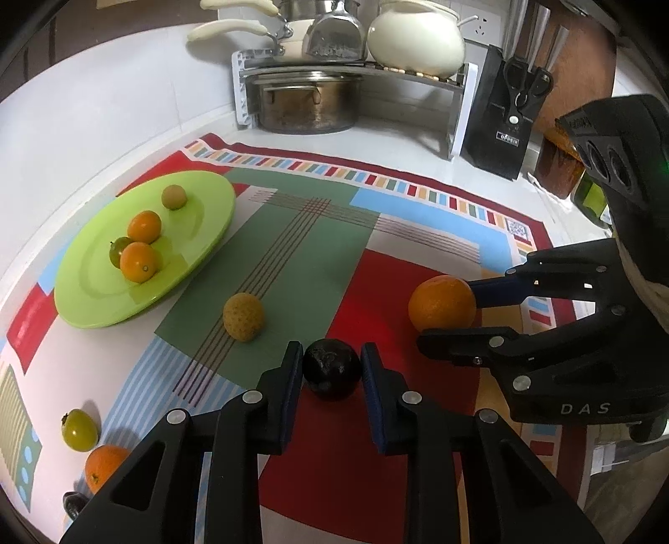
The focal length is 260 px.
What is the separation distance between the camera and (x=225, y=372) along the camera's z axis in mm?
134

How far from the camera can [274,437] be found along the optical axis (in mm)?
64

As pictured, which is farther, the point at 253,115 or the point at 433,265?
the point at 253,115

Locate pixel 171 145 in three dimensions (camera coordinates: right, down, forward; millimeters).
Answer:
(-245, -212, 296)

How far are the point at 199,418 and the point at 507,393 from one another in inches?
4.19

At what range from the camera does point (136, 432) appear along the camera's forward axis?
101 millimetres

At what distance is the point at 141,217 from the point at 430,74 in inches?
16.13

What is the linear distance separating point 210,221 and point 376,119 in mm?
469

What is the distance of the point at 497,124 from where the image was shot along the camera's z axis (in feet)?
0.917

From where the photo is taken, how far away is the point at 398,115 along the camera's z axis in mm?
476

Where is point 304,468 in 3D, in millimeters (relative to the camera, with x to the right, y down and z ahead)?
(-13, 91, 103)

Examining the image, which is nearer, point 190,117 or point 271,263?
point 271,263

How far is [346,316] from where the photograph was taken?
0.528ft

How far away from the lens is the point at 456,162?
1.130 ft

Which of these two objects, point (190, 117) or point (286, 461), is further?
point (190, 117)

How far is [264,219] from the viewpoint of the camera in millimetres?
224

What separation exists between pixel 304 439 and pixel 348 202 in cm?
20.8
